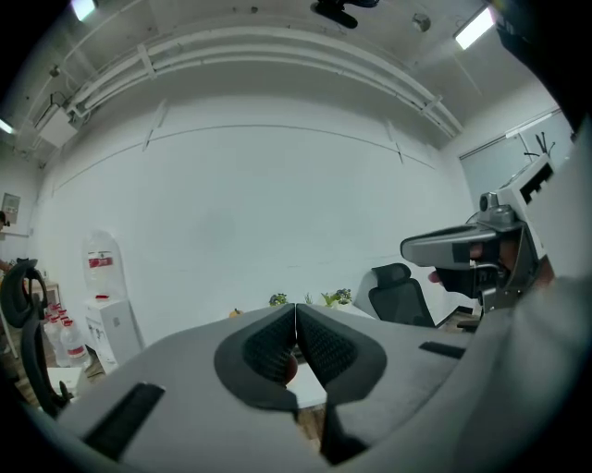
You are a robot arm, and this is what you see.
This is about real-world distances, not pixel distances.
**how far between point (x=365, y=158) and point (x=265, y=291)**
Somewhere around 54.5 inches.

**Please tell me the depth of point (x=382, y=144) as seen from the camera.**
It's about 46.7 inches away.

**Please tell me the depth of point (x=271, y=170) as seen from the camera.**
36.8 inches.

